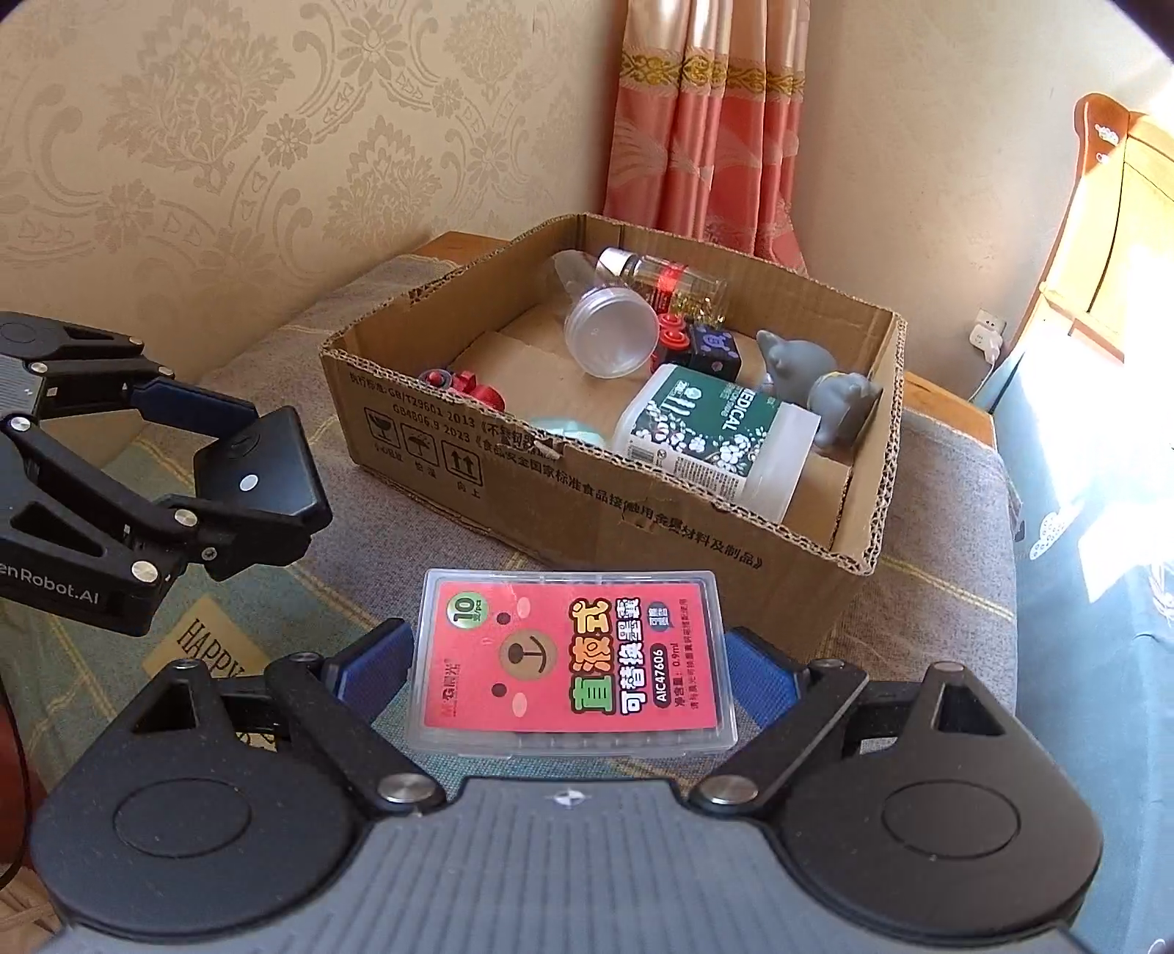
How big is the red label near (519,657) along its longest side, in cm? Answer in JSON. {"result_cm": 7.0}
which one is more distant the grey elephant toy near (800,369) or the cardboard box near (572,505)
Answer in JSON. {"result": "grey elephant toy"}
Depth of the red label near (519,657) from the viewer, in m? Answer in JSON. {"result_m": 0.130}
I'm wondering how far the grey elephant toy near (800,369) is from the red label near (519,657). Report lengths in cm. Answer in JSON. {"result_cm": 23.8}
